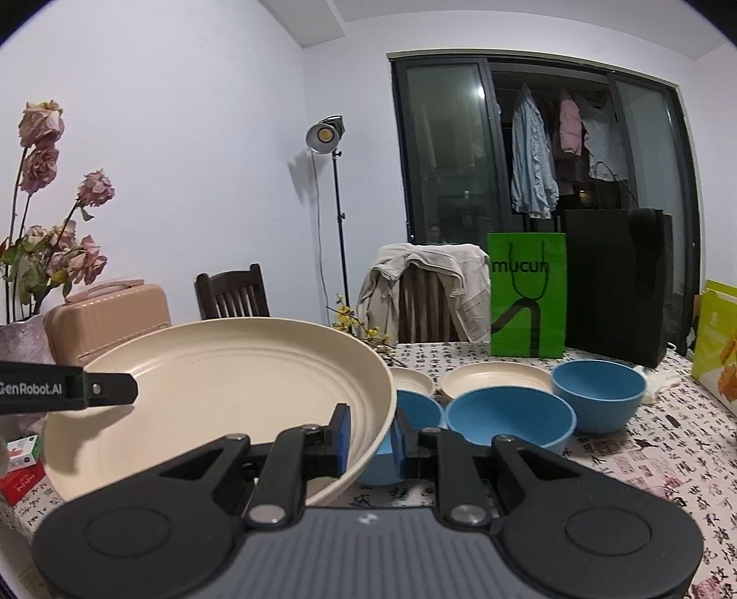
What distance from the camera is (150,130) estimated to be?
787 mm

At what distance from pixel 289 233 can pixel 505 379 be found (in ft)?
5.046

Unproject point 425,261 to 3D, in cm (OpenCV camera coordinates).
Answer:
(23.8, -30.7, 142.6)

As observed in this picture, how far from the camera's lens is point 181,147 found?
938 millimetres

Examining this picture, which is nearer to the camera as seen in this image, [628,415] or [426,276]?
[628,415]

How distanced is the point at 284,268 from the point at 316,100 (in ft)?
4.044

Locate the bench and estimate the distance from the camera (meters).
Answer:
(645, 466), 0.296 meters

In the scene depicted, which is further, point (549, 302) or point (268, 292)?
point (268, 292)

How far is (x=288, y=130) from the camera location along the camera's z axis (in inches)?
68.61

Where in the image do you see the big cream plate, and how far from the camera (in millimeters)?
(221,396), 183 millimeters

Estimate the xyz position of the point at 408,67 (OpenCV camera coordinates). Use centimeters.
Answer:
(27.3, -186.4, 186.7)

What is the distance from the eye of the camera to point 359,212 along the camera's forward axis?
198.8cm

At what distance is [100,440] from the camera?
0.131 meters

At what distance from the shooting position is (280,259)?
1.708 meters

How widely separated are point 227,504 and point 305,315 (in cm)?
195.9

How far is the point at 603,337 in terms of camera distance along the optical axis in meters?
0.655

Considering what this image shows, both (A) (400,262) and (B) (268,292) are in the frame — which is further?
(B) (268,292)

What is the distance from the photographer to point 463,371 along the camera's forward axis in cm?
62.2

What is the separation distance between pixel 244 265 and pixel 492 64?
7.351ft
